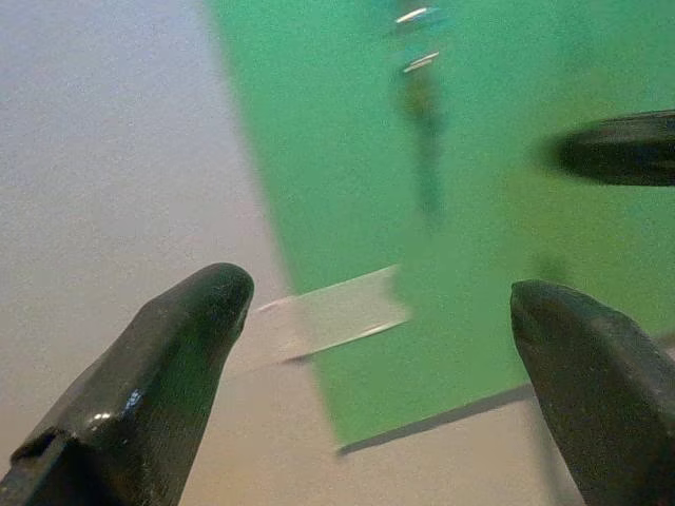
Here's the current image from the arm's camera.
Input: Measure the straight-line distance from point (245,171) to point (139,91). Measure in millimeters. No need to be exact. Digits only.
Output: 65
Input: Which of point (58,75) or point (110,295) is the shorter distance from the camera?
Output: point (58,75)
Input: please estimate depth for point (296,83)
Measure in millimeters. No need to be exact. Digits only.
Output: 223
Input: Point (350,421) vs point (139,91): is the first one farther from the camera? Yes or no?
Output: Yes
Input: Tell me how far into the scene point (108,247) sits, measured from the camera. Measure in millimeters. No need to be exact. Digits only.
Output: 242
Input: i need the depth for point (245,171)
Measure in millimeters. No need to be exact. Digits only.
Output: 243
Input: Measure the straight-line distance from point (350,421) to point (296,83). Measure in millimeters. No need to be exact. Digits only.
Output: 235
